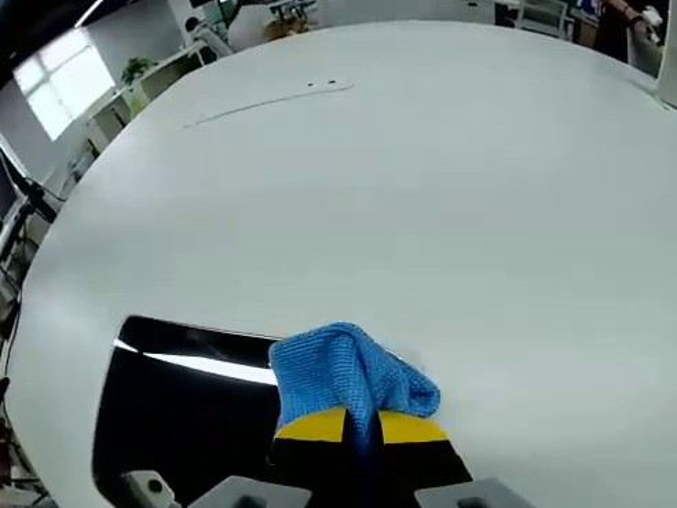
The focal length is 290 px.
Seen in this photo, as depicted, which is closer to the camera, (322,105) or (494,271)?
(494,271)

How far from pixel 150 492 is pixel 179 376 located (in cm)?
8.8

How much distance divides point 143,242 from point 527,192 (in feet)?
1.162

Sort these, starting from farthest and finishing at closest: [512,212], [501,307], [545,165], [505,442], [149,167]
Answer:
[149,167] > [545,165] > [512,212] > [501,307] > [505,442]

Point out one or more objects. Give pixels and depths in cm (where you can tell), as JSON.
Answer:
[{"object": "cleaning cloth", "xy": [344, 371], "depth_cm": 11.1}, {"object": "table", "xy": [467, 196], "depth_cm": 19.5}, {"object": "mirror", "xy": [185, 409]}]

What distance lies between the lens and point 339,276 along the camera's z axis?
0.580ft

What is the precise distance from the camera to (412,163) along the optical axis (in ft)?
0.744

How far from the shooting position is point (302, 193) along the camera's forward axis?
9.05 inches

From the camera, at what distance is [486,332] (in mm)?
137

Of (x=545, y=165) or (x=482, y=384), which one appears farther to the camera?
(x=545, y=165)

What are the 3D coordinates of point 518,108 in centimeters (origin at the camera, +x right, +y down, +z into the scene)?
(20.9, -18.0, 26.3)

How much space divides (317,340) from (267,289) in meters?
0.072

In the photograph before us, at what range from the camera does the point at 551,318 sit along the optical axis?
131mm

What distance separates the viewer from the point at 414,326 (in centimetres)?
14.8

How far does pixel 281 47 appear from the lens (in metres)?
0.651

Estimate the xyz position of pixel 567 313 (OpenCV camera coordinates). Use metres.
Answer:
(0.136, 0.032, 0.129)

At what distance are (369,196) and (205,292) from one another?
13.9cm

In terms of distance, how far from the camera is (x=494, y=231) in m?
0.173
